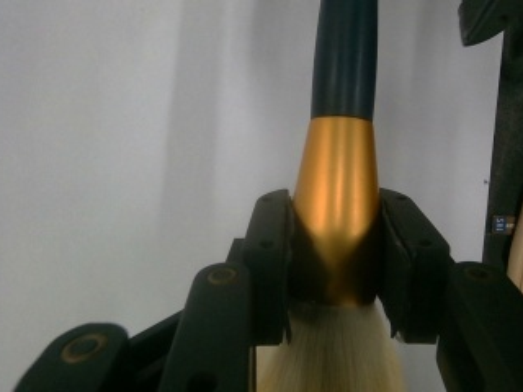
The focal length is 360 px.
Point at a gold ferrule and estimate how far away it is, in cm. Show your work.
Location: (334, 267)
Edges: (334, 116), (334, 304)
Size in pixels = 304 - 116 = 188 px
Real size: about 3.9 cm
Depth = focal length * real size / size in pixels = 360 * 3.9 / 188 = 7.5 cm
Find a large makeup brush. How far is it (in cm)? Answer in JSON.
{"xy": [337, 358], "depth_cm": 6.7}
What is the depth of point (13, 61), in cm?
14.1
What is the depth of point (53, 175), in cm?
14.2
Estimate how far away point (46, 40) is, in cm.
14.4
